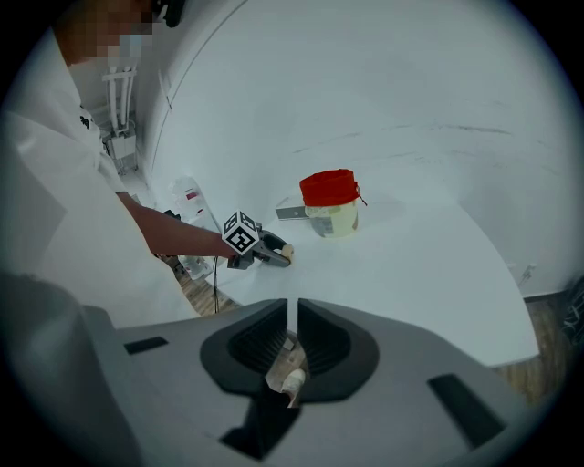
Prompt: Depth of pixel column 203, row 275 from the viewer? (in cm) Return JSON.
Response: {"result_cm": 187}

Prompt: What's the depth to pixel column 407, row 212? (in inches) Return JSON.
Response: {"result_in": 17}

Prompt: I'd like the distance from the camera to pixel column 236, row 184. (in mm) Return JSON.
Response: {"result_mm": 959}

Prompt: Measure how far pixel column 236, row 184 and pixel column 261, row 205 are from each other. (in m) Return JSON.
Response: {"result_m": 0.26}

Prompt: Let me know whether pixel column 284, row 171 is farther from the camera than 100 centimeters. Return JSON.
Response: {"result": false}

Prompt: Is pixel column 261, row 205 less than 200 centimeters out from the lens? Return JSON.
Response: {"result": true}

